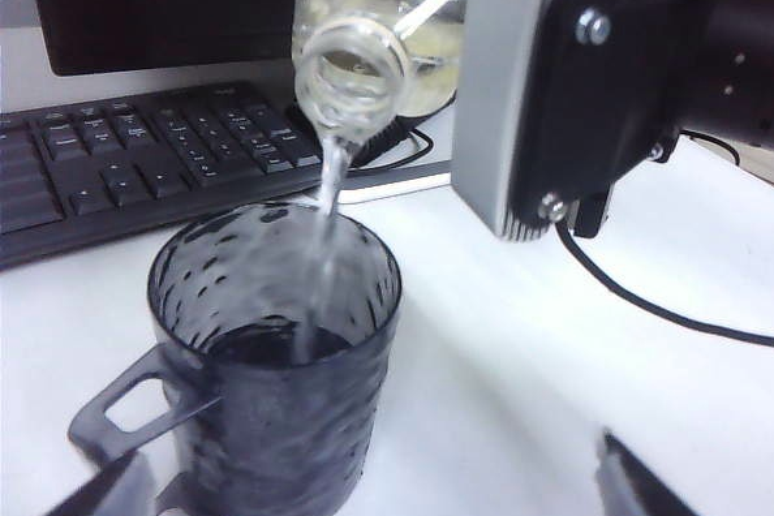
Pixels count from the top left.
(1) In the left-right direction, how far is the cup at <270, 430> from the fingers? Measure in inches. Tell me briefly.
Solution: Around 1.5in to the left.
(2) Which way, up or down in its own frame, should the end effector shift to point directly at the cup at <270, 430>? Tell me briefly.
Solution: The gripper should go down.
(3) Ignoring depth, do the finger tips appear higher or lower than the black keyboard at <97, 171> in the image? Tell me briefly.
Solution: The finger tips are lower in the image.
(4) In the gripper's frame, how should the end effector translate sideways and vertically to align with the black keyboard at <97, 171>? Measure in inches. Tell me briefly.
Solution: Move 6.9in to the left and 2.1in down.
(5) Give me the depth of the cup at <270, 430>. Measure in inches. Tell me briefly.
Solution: 6.8in.
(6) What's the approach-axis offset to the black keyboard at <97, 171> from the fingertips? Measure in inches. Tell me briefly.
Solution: Looks like 9.2in.
